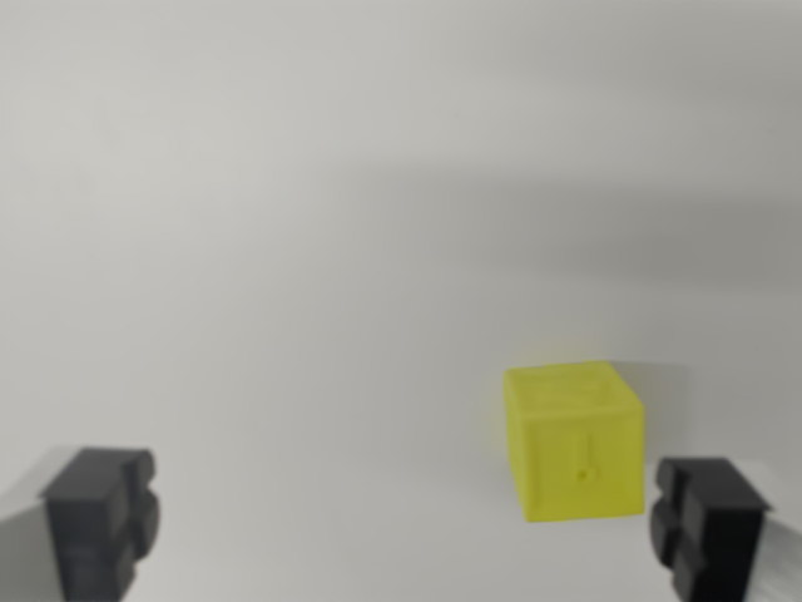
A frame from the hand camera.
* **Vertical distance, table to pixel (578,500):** 48 millimeters
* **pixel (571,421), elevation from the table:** 50 millimeters
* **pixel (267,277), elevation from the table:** 0 millimeters
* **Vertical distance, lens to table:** 302 millimeters
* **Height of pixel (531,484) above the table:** 49 millimeters
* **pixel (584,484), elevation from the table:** 48 millimeters
